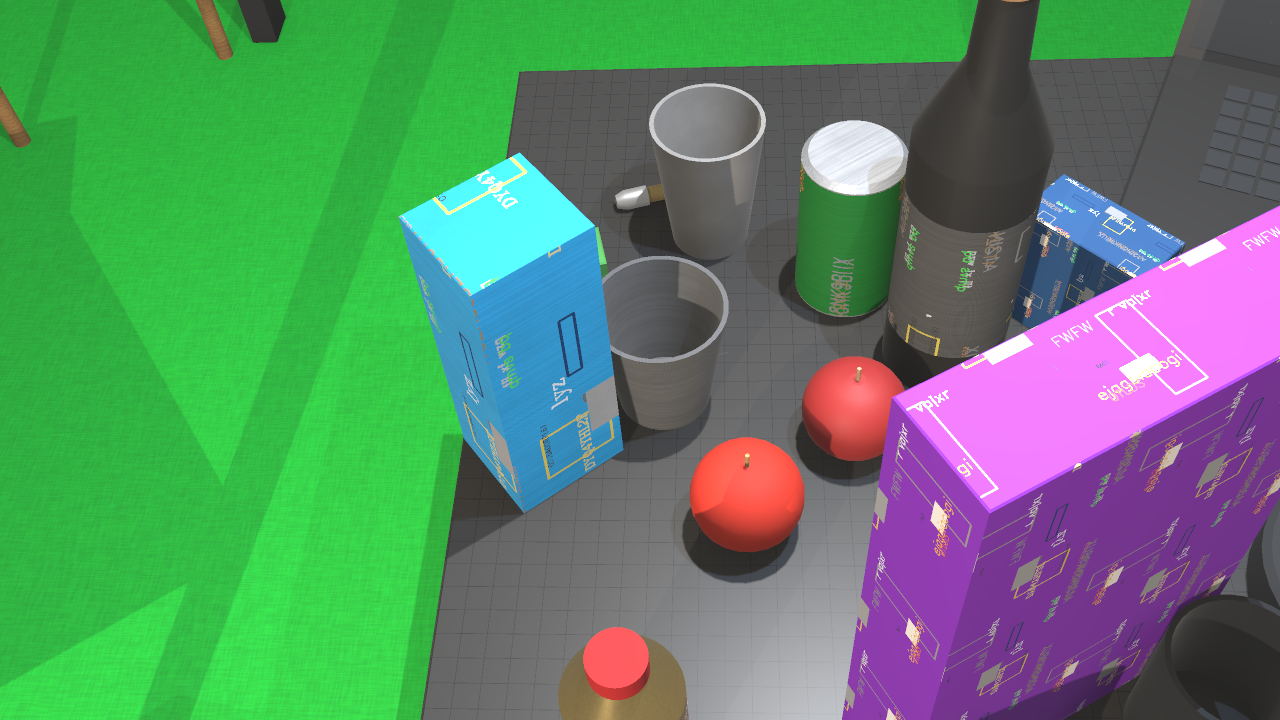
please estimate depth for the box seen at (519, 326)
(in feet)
2.2 feet
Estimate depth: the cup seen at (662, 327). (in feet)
2.7 feet
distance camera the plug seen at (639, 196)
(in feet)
3.0 feet
